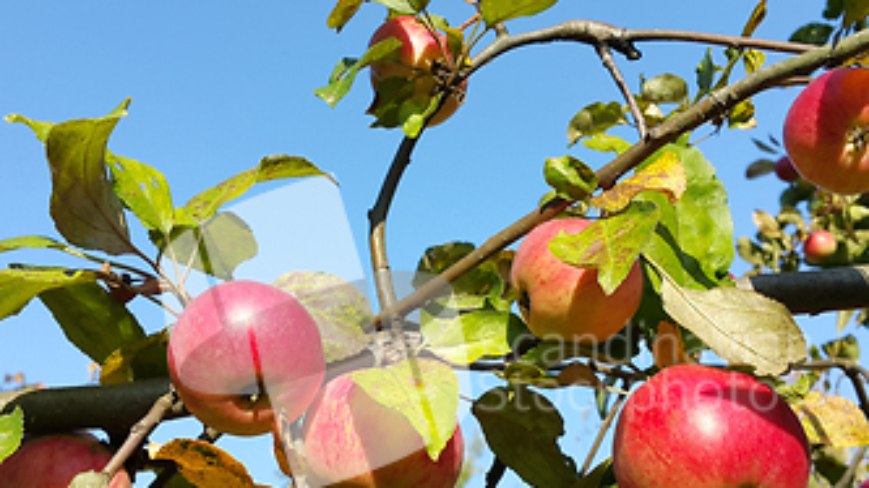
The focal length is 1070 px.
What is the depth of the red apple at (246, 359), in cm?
35.2
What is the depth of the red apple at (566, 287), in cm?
37.6
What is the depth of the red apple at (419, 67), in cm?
43.0
